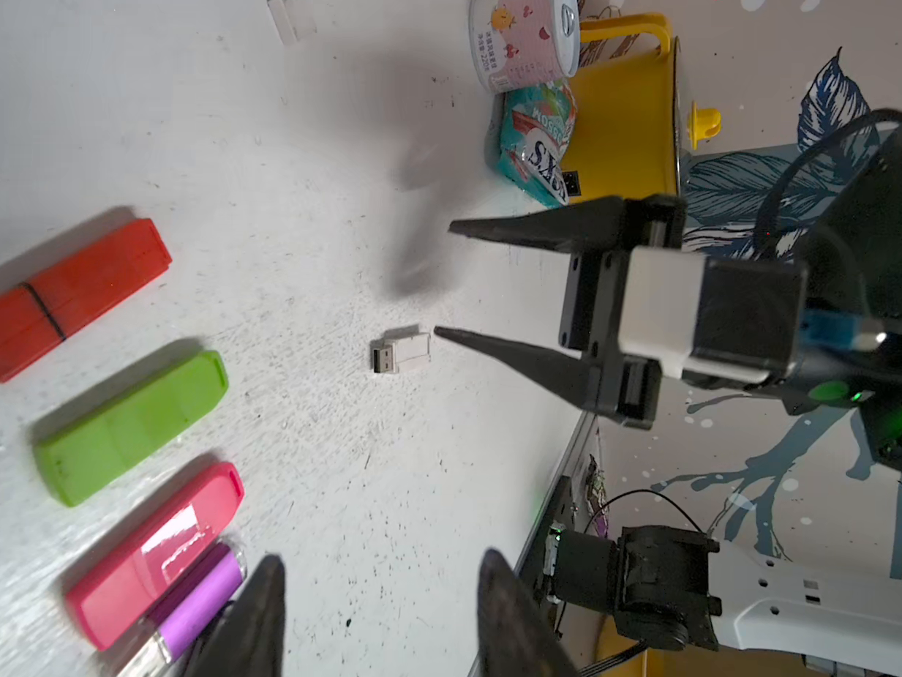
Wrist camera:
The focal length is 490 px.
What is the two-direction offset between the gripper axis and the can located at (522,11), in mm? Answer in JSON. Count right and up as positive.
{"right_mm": 101, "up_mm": 97}
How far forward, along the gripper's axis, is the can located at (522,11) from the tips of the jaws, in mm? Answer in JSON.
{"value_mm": 332}
